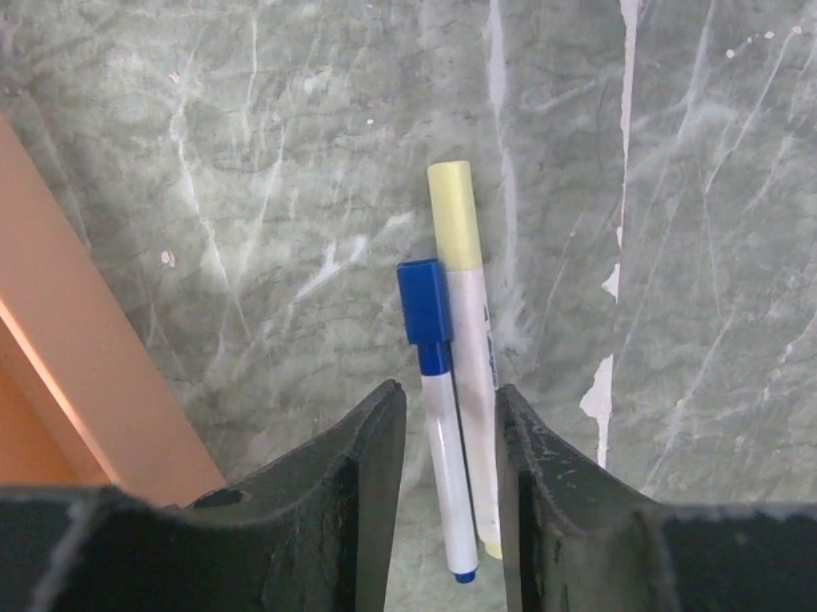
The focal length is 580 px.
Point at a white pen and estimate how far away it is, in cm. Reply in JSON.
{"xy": [448, 174], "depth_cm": 16.0}
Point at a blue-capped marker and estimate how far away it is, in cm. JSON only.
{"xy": [421, 279], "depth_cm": 16.1}
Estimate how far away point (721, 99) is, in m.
0.172
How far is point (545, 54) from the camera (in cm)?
16.5
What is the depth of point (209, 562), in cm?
4.5
